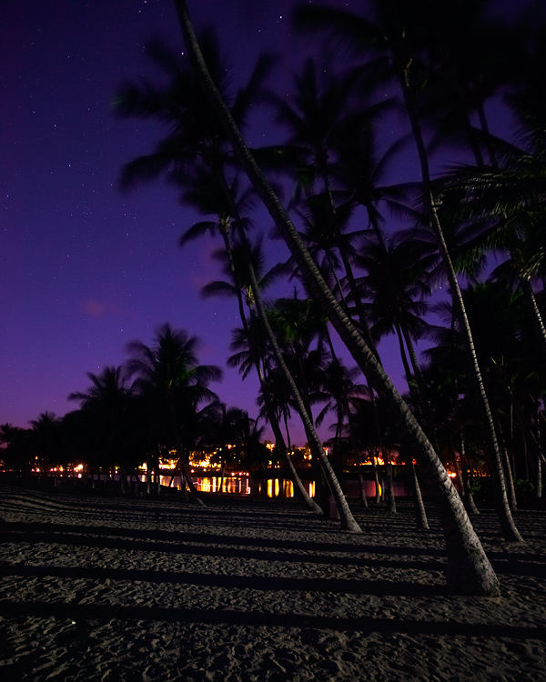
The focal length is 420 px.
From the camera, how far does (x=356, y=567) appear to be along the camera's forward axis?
23.2 feet

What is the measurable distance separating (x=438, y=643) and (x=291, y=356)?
22609mm

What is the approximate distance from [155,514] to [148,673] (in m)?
14.5

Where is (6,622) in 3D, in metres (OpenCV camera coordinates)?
(-2.62, 2.78, 4.16)

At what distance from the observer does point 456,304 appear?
9727 millimetres

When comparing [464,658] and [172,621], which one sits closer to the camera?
[464,658]

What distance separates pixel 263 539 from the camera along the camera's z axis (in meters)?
10.1

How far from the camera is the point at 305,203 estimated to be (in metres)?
16.5

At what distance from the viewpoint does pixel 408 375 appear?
58.4ft

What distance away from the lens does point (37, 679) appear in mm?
2996

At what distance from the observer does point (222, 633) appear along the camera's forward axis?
13.2 ft

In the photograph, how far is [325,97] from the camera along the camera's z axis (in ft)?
47.8

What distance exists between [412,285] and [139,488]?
27.6 m

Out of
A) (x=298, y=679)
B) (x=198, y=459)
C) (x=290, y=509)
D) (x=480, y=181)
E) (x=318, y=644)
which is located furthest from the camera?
(x=198, y=459)

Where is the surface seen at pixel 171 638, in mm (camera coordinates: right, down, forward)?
(-926, 2720, 3854)

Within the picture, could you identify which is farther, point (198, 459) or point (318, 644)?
point (198, 459)

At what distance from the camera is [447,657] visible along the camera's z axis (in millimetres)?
3496

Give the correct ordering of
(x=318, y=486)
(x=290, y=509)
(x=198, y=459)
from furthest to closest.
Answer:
(x=198, y=459) > (x=318, y=486) > (x=290, y=509)

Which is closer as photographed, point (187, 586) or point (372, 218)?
point (187, 586)

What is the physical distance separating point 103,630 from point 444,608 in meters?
3.61

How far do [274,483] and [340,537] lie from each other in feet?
89.0

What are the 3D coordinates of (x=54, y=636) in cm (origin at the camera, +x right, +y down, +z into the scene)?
(-199, 269, 385)

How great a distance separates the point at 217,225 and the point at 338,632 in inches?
661
